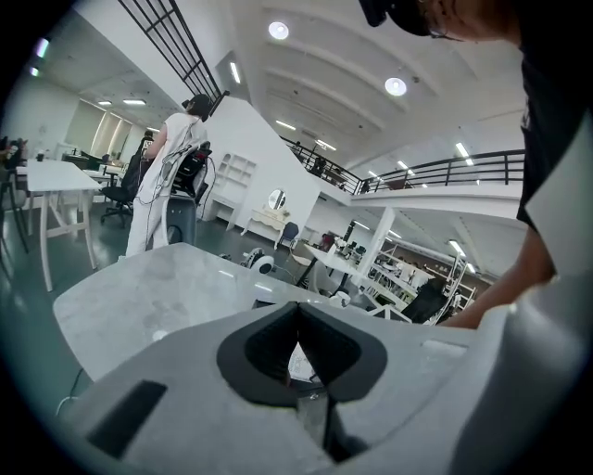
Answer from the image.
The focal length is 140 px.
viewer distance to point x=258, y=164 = 3.58 m
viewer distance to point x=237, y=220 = 3.78 m
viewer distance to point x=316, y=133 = 6.96 m
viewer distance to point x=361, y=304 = 2.75 m
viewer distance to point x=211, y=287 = 0.45 m
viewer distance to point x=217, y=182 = 3.46 m
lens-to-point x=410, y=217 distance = 3.82 m
